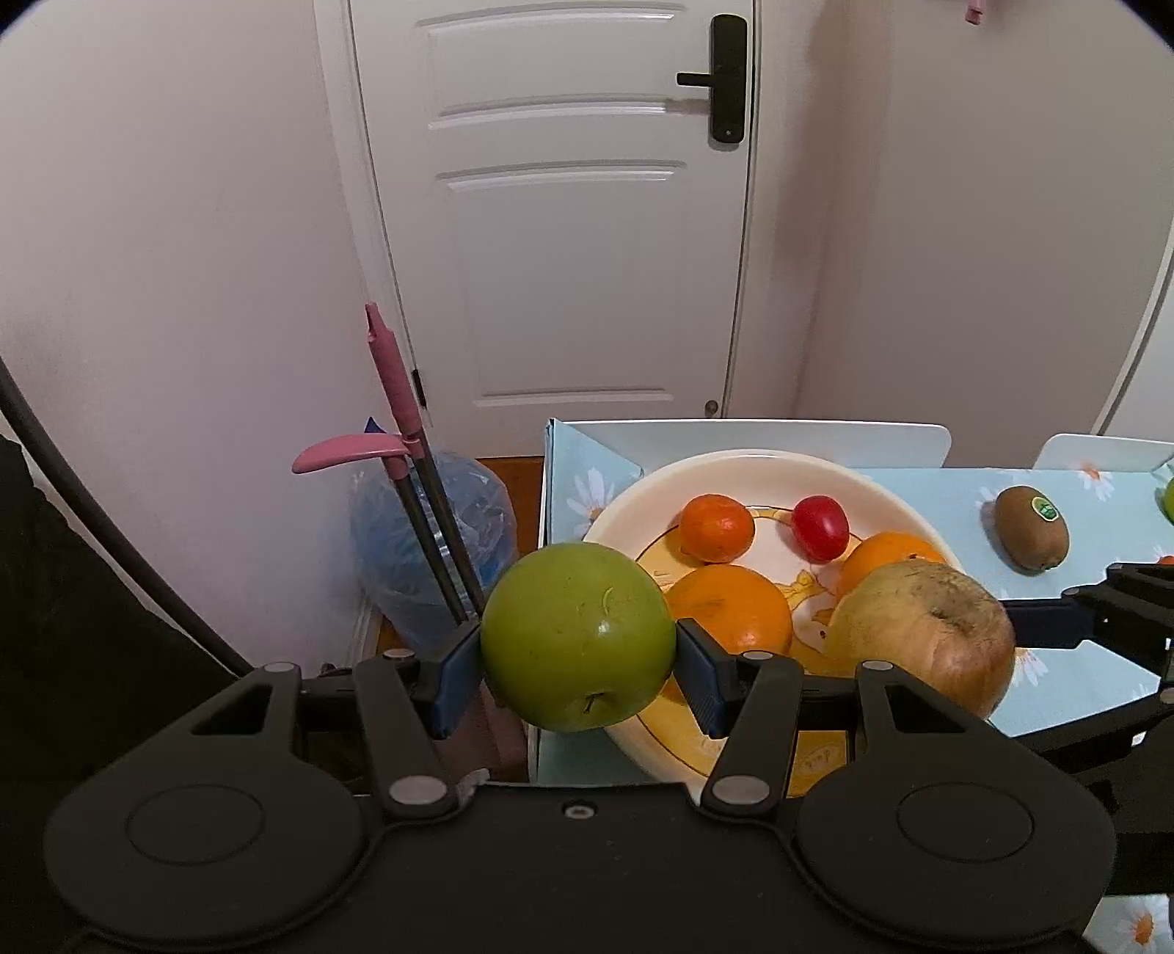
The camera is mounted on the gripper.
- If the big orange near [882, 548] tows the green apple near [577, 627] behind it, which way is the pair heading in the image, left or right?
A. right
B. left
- A
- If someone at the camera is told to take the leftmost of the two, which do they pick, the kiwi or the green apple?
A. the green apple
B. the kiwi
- A
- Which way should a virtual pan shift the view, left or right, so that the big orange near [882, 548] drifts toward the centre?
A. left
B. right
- B
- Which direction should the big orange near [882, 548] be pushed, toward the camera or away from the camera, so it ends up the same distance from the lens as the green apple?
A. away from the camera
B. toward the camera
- B
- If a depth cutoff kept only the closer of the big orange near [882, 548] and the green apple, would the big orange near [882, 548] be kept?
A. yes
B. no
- B
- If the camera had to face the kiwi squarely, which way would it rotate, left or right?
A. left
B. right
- B
